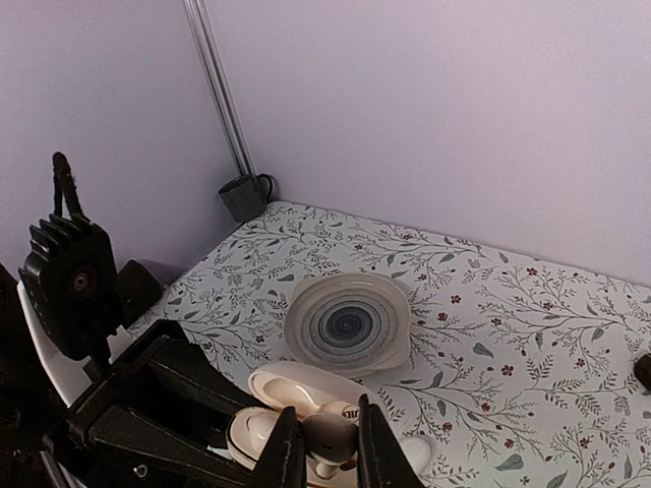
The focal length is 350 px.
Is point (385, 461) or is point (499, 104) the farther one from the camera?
point (499, 104)
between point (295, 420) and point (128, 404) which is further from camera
point (128, 404)
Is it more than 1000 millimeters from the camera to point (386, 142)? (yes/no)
no
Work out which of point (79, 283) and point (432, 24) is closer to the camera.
point (79, 283)
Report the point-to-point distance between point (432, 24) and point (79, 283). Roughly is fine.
499 millimeters
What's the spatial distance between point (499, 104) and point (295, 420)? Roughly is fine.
486 millimeters
